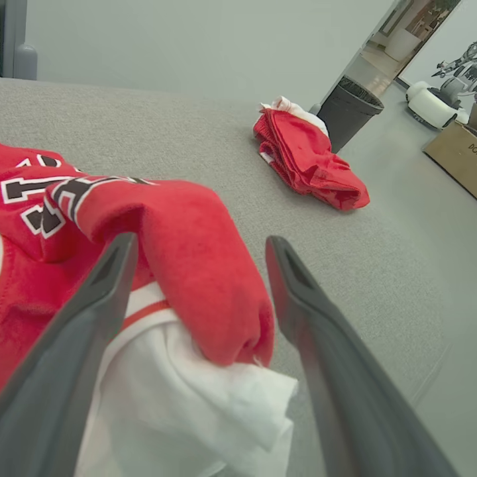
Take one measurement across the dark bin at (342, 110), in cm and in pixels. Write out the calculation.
Physical size: about 18.3 cm
Endpoints: (328, 95), (360, 129)
Size in the image = sqrt((360 - 328)^2 + (129 - 95)^2) = 47 px
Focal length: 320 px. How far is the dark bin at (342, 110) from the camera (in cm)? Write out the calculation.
Depth = focal length * physical size / size in the image = 320 * 18.3 / 47 = 124.6 cm
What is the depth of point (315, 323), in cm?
7.3
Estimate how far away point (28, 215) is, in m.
0.160
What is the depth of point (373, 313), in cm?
34.3
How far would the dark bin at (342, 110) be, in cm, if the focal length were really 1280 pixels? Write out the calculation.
Depth = focal length * physical size / size in the image = 1280 * 18.3 / 47 = 498.4 cm
